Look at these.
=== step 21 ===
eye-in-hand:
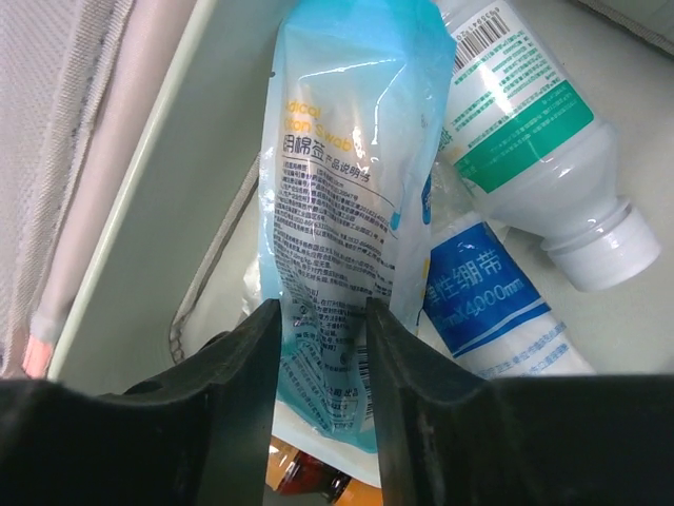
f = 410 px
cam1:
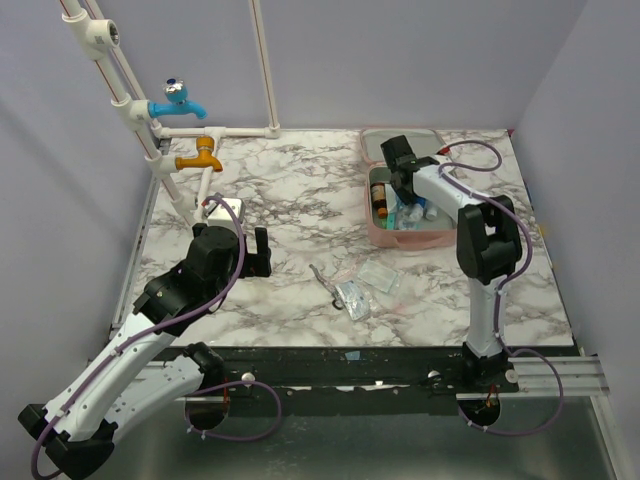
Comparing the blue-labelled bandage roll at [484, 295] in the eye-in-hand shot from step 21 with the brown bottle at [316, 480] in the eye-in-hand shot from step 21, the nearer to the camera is the blue-labelled bandage roll.
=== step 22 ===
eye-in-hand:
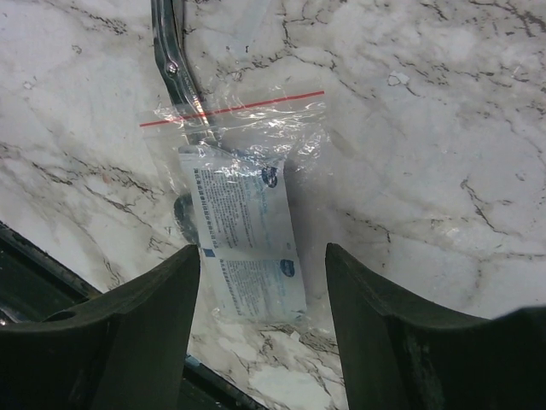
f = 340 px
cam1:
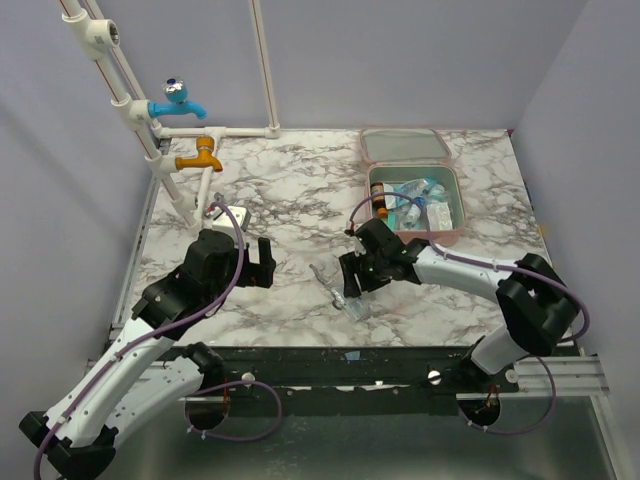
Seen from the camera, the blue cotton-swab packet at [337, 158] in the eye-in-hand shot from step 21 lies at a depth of 116 mm.
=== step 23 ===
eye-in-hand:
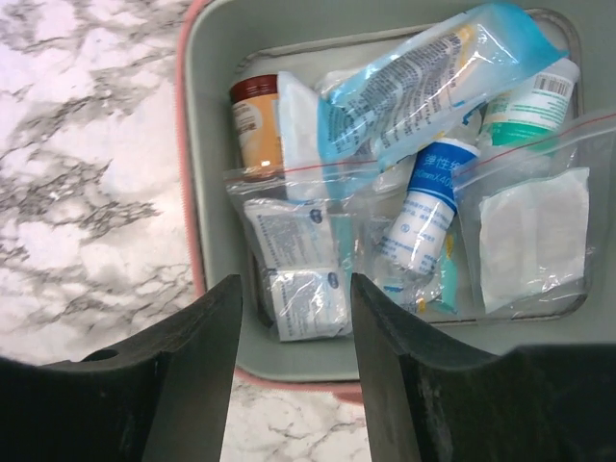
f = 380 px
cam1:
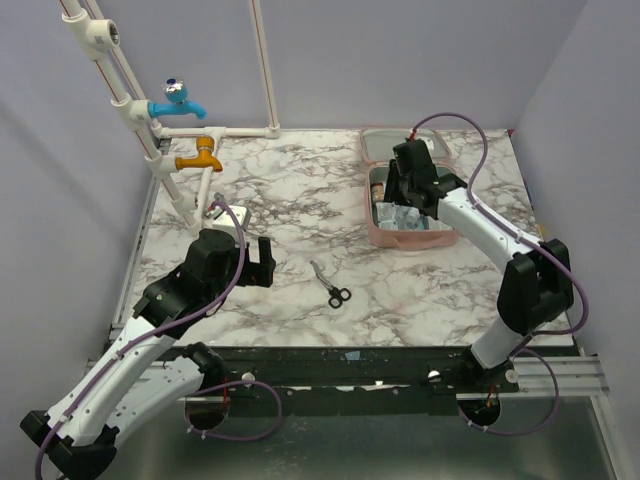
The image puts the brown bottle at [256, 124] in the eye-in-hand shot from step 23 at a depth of 235 mm.
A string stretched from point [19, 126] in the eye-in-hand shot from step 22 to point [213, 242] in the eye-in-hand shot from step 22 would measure 142 mm.
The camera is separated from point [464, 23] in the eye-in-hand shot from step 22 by 115 mm.
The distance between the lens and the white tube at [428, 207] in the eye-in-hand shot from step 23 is 218 mm.
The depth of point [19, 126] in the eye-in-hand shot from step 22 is 199 mm.
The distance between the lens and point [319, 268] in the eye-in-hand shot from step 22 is 173 mm.
